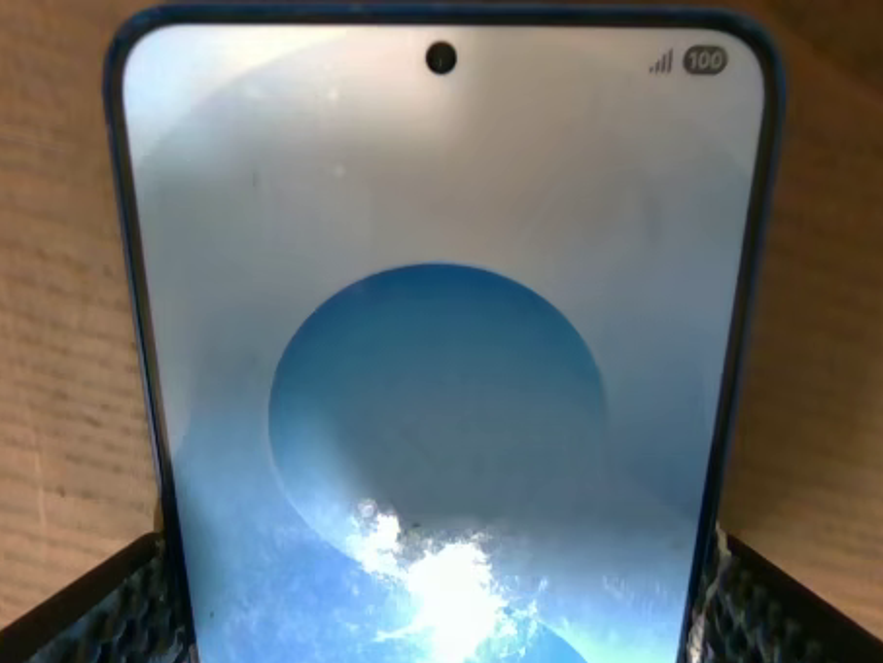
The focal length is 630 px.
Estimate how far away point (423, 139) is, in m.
0.067
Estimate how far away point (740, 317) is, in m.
0.073
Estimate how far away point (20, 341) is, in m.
0.086
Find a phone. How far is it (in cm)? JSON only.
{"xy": [446, 187], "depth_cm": 6.9}
